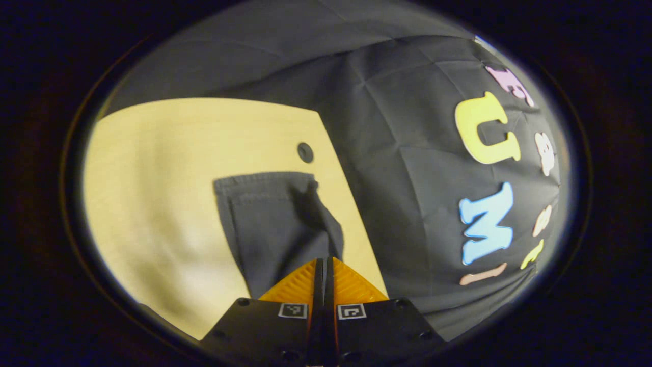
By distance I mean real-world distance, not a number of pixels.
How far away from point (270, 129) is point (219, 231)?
0.27m

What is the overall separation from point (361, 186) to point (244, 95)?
0.92m

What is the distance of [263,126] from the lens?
1.053 ft

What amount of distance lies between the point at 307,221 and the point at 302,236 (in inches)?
1.70

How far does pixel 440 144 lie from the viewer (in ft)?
1.75

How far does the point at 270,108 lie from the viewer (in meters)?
0.35

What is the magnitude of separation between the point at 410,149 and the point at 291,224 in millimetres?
577

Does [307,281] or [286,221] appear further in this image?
[286,221]

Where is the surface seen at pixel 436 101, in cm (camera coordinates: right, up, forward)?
(48.0, 42.0, 49.2)

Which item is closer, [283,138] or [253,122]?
[253,122]

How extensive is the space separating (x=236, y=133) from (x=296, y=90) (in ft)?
2.50

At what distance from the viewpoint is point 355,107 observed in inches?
26.81

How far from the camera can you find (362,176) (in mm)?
705

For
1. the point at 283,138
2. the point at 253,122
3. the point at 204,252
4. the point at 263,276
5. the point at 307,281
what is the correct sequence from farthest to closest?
the point at 283,138 > the point at 253,122 > the point at 263,276 > the point at 204,252 > the point at 307,281

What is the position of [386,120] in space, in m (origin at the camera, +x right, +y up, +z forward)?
(0.268, 0.335, 0.630)

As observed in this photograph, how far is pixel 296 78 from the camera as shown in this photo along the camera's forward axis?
76.3cm

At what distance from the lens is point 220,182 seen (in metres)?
0.22

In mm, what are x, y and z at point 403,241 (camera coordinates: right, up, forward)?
(357, -287, 653)

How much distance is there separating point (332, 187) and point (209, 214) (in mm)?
352

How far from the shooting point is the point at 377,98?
24.56 inches

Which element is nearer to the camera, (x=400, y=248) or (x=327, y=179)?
(x=327, y=179)

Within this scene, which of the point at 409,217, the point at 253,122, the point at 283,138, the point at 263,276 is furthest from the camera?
the point at 409,217

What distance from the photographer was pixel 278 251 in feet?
0.86
